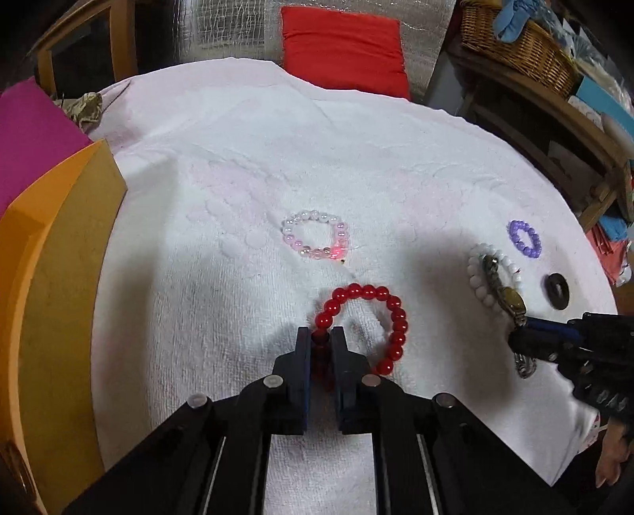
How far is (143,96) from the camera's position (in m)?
0.273

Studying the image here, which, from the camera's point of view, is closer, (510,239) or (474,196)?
(510,239)

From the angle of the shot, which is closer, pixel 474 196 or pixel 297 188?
pixel 297 188

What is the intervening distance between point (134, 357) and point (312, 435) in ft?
0.350

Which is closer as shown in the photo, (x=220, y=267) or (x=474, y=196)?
(x=220, y=267)

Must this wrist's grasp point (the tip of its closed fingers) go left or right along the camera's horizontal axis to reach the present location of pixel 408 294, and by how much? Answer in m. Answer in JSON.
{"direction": "right", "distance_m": 0.061}

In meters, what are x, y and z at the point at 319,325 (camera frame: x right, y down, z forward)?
(0.002, 0.028, 0.128)

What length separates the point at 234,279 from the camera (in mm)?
142

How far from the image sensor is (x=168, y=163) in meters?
0.200

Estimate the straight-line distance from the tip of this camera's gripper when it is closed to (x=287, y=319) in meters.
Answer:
0.018

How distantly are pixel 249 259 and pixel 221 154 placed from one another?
0.475 feet

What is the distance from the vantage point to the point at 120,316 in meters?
0.116

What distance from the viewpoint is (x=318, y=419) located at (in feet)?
0.335

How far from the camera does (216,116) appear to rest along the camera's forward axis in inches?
12.13

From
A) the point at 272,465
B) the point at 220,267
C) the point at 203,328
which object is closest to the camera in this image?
the point at 272,465

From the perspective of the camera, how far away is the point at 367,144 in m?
0.257

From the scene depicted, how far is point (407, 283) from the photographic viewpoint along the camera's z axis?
0.157 metres

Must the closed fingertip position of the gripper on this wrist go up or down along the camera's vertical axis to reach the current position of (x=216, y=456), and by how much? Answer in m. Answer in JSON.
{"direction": "down", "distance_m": 0.025}

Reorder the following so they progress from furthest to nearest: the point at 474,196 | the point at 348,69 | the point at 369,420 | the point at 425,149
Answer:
the point at 348,69 > the point at 425,149 > the point at 474,196 > the point at 369,420

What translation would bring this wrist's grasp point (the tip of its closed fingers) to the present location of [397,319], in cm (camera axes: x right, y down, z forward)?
(4.7, -0.7, 0.3)

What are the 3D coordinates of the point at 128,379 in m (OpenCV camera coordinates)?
(-0.106, 0.061, 0.097)

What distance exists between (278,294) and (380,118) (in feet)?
1.142

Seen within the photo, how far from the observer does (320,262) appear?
160 millimetres

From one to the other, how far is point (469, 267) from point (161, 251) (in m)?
0.233

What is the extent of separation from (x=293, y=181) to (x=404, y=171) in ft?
0.391

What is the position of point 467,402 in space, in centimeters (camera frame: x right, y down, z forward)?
(9.2, 7.9, 11.1)

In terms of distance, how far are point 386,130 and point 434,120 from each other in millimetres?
213
